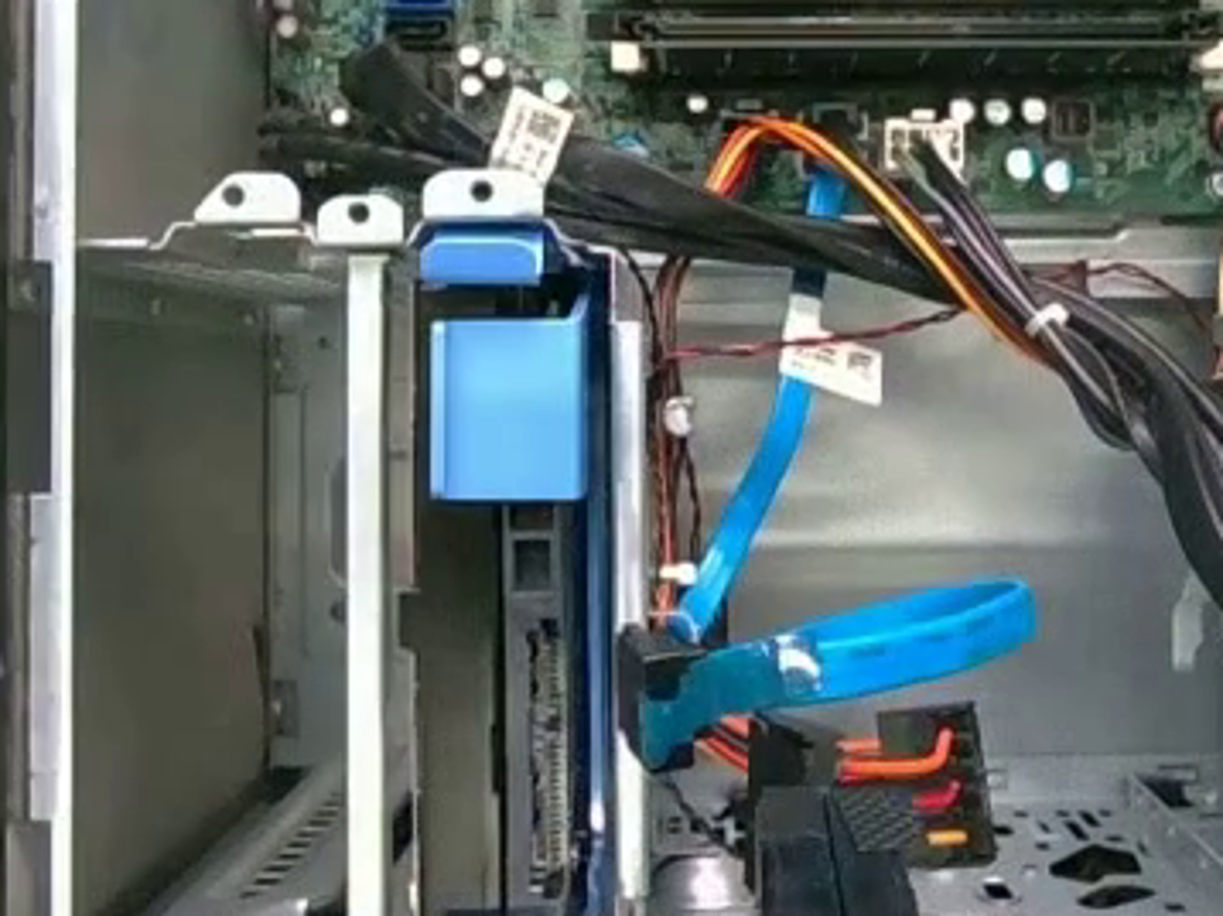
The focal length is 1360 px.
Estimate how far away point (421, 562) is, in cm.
19.9
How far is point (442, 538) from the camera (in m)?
0.20
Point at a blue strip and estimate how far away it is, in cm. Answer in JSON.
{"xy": [941, 630], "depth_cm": 20.3}
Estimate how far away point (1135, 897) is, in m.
0.28
